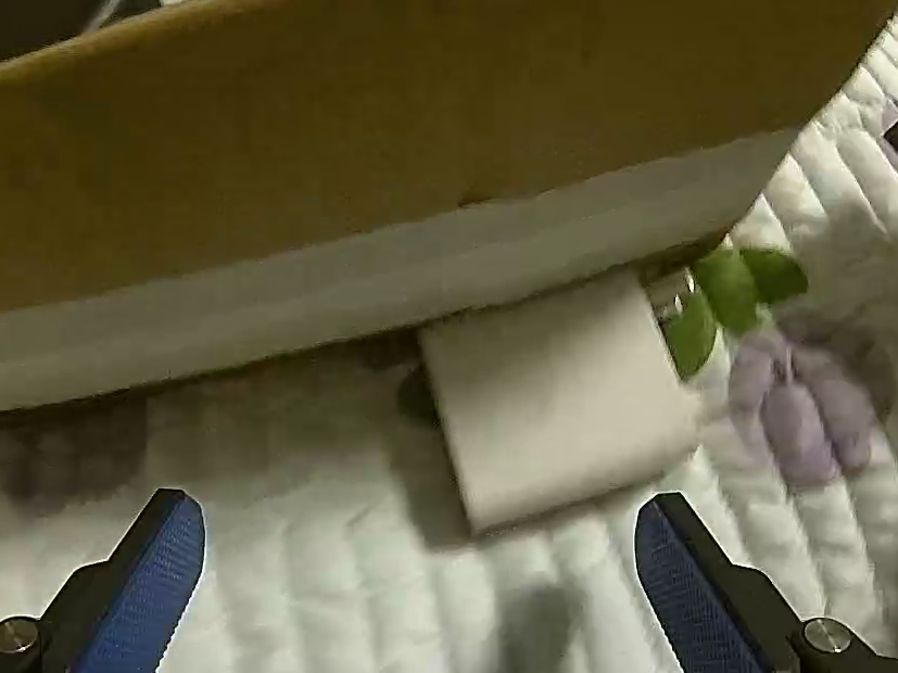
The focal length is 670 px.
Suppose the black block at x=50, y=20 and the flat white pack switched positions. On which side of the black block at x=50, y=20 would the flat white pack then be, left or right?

left

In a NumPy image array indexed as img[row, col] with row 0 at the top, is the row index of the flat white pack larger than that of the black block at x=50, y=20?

yes

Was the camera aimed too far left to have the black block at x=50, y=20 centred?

no

